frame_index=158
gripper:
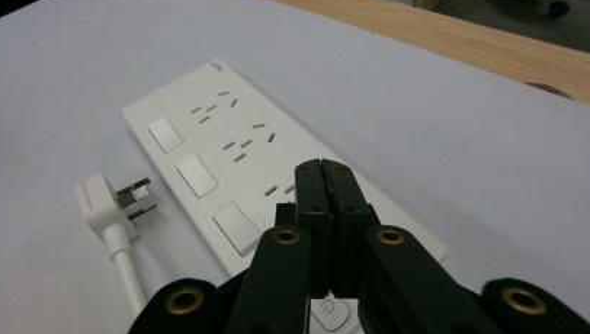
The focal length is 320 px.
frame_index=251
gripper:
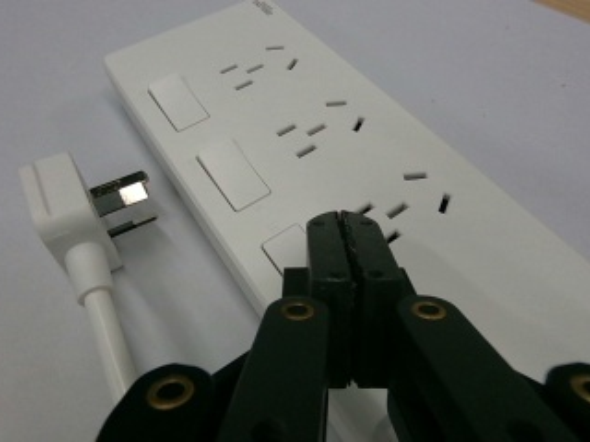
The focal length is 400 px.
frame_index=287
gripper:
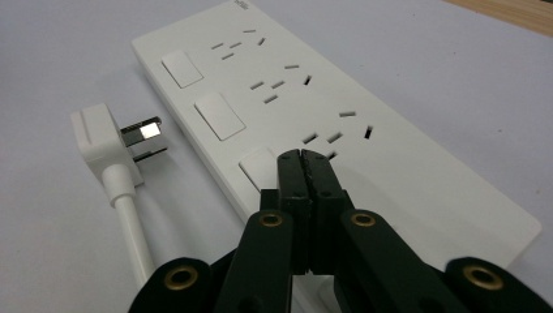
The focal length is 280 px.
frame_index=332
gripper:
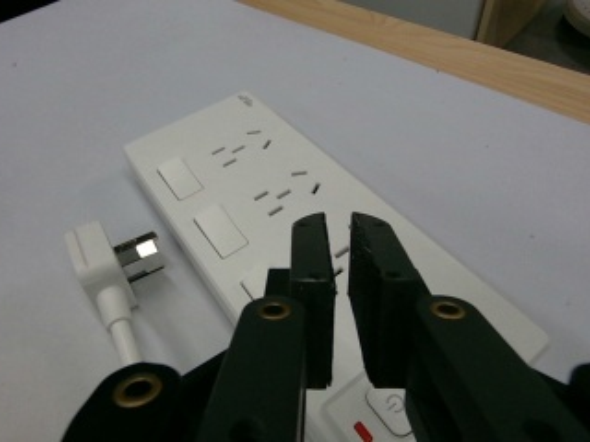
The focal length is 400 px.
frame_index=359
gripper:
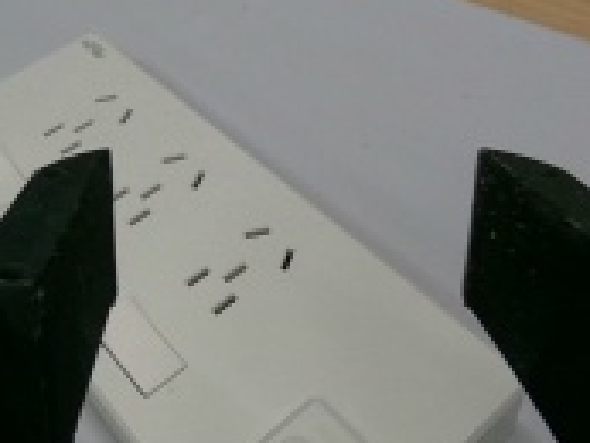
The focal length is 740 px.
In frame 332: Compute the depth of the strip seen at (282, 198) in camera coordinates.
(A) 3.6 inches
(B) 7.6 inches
(B)
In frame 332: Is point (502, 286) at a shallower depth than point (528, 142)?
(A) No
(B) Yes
(B)
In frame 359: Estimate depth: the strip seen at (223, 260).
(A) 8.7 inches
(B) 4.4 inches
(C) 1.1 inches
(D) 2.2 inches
(A)
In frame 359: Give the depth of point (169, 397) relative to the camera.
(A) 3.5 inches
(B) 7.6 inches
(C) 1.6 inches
(B)
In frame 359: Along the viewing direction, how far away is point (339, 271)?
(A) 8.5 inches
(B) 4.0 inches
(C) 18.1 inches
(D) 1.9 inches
(A)
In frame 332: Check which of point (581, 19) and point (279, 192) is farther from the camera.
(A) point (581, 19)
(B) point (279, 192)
(A)
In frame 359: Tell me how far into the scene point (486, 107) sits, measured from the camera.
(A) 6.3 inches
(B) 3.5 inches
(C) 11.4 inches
(C)
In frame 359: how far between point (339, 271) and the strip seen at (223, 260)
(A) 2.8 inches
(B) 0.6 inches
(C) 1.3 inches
(C)
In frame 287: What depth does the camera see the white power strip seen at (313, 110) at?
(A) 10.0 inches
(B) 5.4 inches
(B)
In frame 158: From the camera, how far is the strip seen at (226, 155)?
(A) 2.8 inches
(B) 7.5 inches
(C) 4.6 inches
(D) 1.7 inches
(B)
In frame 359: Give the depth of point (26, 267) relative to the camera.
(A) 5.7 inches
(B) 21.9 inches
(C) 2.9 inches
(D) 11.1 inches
(C)
